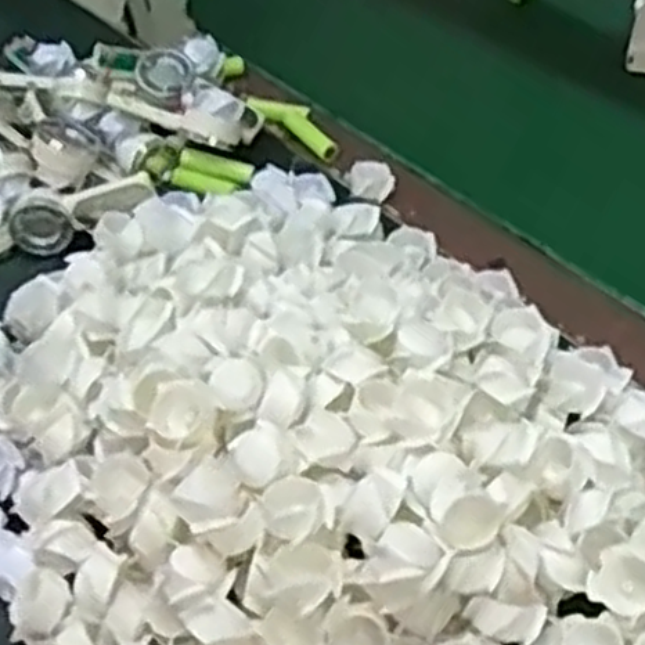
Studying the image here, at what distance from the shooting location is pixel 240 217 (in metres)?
0.590

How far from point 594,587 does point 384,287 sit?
168mm

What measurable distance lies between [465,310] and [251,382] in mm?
116

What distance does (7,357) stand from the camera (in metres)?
0.592

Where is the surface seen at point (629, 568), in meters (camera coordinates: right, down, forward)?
(0.129, 0.103, 0.435)

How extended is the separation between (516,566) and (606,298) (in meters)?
0.225

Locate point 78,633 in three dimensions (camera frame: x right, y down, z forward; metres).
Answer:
(-0.106, 0.135, 0.470)

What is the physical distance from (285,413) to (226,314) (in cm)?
8.3

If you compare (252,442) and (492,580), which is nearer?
(492,580)

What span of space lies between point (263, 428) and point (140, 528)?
72mm

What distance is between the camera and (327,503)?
449 mm

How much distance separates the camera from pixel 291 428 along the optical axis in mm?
463

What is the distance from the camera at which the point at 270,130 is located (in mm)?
760

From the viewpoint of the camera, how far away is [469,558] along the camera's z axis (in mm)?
425

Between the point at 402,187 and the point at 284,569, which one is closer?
the point at 284,569

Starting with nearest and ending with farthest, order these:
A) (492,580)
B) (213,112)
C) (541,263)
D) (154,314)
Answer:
(492,580)
(154,314)
(541,263)
(213,112)

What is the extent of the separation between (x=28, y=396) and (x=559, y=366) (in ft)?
0.865

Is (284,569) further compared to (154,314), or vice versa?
(154,314)

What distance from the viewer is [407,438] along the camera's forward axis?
454 millimetres

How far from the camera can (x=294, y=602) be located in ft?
1.409

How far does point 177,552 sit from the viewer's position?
0.459m

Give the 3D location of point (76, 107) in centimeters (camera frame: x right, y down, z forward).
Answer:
(-16.8, -14.8, 74.3)

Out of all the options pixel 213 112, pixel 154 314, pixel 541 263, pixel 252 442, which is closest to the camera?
pixel 252 442
